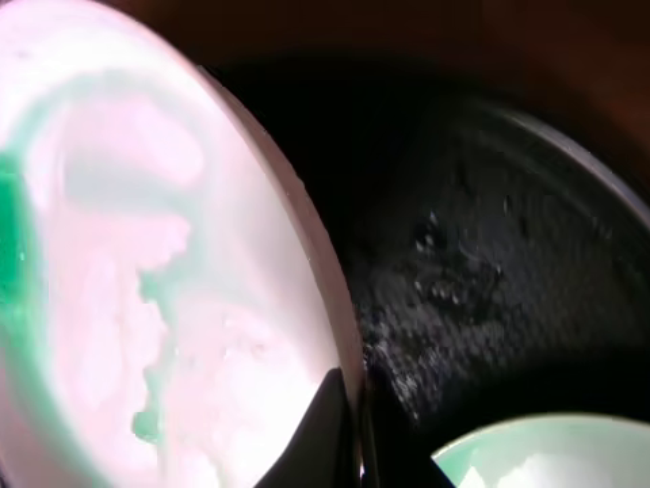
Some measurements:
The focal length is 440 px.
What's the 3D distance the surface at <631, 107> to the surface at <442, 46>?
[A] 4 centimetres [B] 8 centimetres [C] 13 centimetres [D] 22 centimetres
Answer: B
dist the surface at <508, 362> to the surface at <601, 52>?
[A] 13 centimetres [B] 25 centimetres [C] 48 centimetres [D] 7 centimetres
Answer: A
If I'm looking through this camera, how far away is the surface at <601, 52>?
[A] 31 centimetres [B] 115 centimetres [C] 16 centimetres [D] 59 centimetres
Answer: C
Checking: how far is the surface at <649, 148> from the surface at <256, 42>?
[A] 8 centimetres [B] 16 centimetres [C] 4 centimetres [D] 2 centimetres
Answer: B
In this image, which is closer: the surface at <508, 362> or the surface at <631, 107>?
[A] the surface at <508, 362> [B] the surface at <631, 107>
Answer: B
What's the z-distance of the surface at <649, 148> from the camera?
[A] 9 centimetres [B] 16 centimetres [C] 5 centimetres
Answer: B
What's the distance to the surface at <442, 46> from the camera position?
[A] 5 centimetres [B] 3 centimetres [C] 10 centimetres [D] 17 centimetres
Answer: D
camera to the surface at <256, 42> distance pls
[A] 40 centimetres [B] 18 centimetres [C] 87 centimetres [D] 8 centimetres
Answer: B
